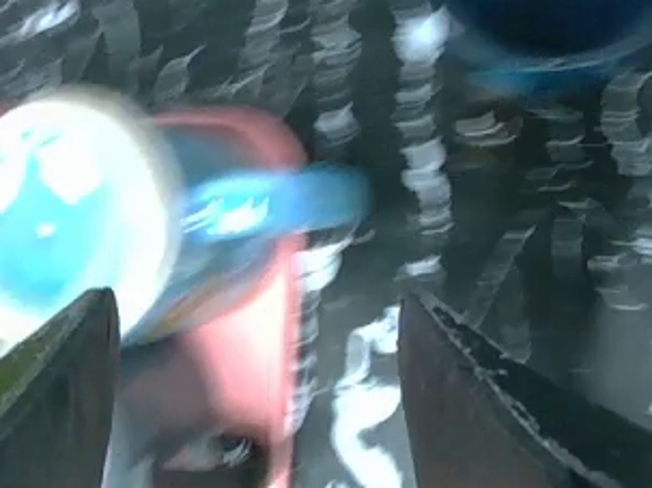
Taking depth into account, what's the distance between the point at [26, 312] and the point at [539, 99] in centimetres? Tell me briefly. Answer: Estimated: 21.0 cm.
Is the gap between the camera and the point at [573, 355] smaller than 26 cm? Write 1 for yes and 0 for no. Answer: 0
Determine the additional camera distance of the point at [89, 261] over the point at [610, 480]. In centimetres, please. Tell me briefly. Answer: The gap is 18.2 cm.
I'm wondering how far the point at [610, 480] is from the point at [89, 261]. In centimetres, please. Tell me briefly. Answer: ~20.6 cm
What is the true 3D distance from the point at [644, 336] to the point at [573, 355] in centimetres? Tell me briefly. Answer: Roughly 2.7 cm in a straight line.
